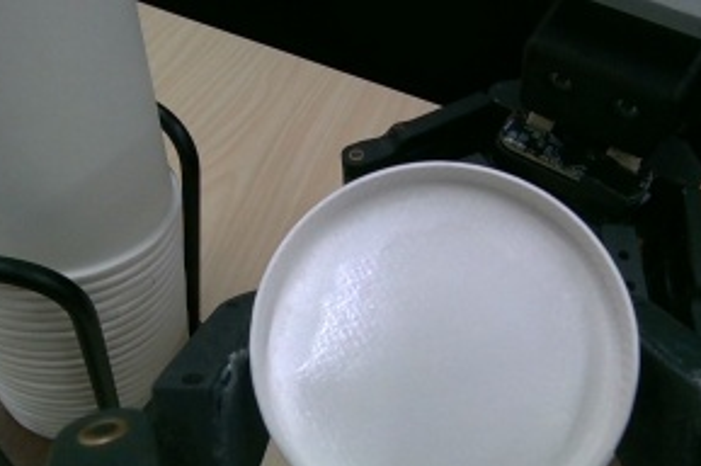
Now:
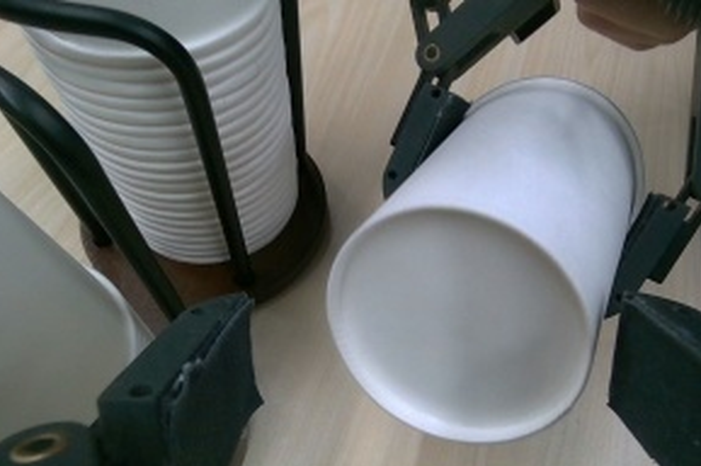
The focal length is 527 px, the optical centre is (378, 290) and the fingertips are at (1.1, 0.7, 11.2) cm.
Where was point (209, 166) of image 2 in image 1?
[91, 363]
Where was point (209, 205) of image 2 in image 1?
[85, 394]
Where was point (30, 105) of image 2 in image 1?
out of view
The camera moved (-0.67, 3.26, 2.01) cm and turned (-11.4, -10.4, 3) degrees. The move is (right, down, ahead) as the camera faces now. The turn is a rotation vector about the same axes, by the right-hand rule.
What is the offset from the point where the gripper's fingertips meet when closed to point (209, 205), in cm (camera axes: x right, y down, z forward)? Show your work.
In image 1: (85, 394)
Lens distortion: small
Corrected for the turn = (85, 394) rotated by (11.4, 10.4, -3) degrees = (207, 295)
Disparity in y = 295 - 205 = 90 px
Pixels from centre = 295 - 290 = 5 px
Depth = (focal length * move down - pixels from centre * move ahead) / disparity = (527 * 3.26 - 5 * 2.01) / 90 = (1718.02 - 10.05) / 90 = 1707.97 / 90 = 19.0 cm
Right of the camera = (x - centre x) * depth / focal length = (209 - 378) * 19.0 / 527 = -6.1 cm
Down from the camera = (y - centre y) * depth / focal length = (205 - 290) * 19.0 / 527 = -3.1 cm
From the fingertips = (right, down, depth) - fingertips = (-6.1, -3.1, 19.0) - (1.1, 0.7, 11.2) = (-7.2, -3.8, 7.8) cm
Is that point where the fingertips would close? no
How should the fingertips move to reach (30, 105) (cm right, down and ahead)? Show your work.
In image 1: out of view, so can't triangulate
Estimated depth ~ 9.8 cm
Right of the camera = (x - centre x) * depth / focal length = (30 - 378) * 9.8 / 527 = -6.5 cm
Down from the camera = (y - centre y) * depth / focal length = (105 - 290) * 9.8 / 527 = -3.4 cm
From the fingertips = (right, down, depth) - fingertips = (-6.5, -3.4, 9.8) - (1.1, 0.7, 11.2) = (-7.6, -4.1, -1.4) cm
Is that point where the fingertips would close? no
